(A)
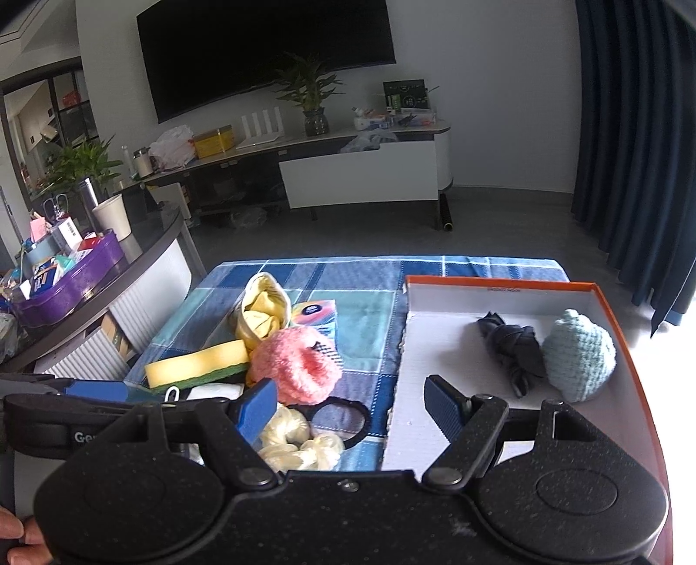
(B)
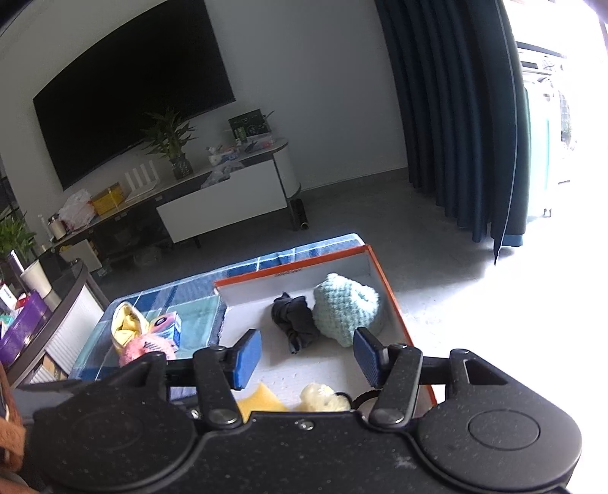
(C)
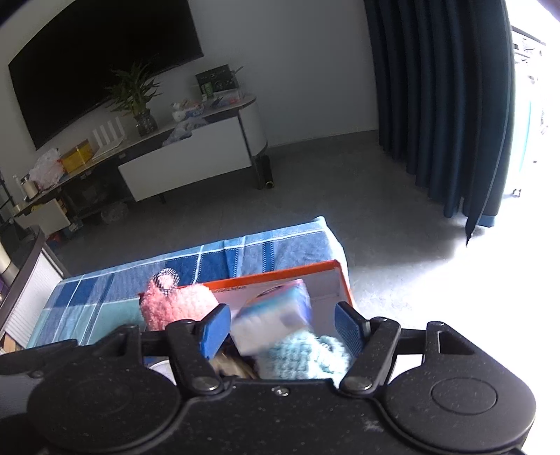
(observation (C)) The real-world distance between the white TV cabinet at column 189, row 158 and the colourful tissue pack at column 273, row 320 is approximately 104.1 cm.
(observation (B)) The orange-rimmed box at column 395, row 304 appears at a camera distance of 27.3 cm.
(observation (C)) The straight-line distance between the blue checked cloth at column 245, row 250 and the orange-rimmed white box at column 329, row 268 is 15.0 cm.
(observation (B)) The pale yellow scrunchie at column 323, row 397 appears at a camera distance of 21.9 cm.
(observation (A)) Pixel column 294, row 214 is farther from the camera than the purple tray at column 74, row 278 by 123.2 cm.
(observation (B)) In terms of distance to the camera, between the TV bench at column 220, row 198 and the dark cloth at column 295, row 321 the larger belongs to the TV bench.
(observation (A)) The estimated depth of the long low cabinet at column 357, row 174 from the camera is 112.8 cm.
